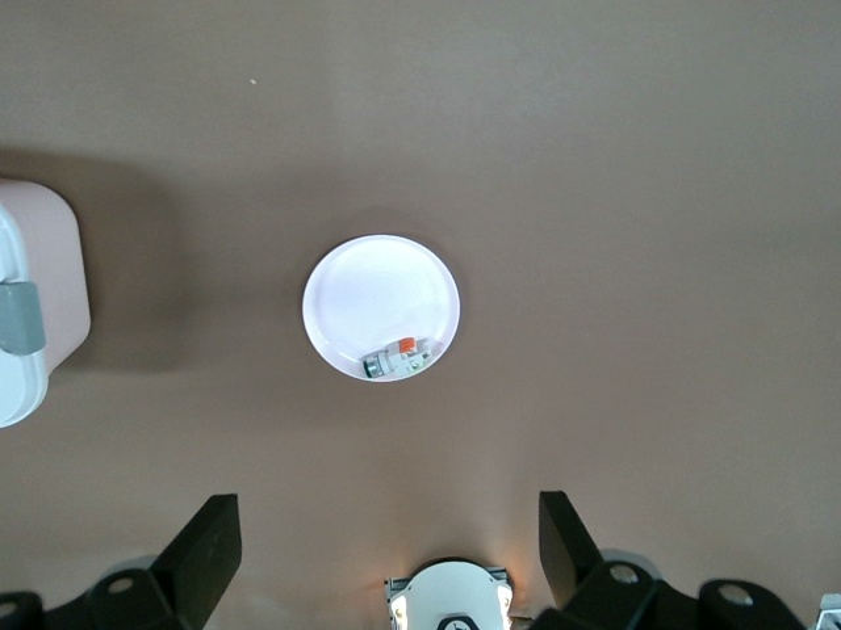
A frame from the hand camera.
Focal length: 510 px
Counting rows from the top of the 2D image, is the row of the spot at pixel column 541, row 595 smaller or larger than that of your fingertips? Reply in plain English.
The row number is larger for the spot at pixel column 541, row 595.

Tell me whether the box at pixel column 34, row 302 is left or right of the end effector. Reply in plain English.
I'd say left.

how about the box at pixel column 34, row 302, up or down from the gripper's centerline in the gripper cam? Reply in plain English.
Up, in the camera frame.

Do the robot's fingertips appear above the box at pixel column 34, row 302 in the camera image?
No.

